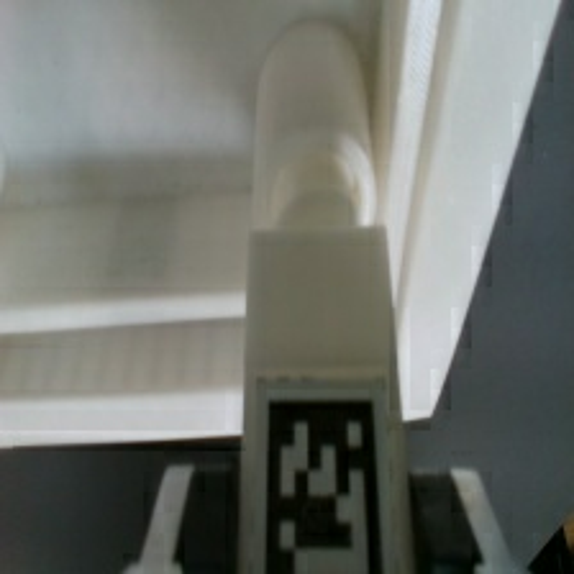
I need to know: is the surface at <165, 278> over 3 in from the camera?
yes
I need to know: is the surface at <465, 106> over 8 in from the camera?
no
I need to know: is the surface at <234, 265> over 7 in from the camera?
no
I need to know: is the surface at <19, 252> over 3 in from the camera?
yes
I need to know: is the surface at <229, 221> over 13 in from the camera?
no
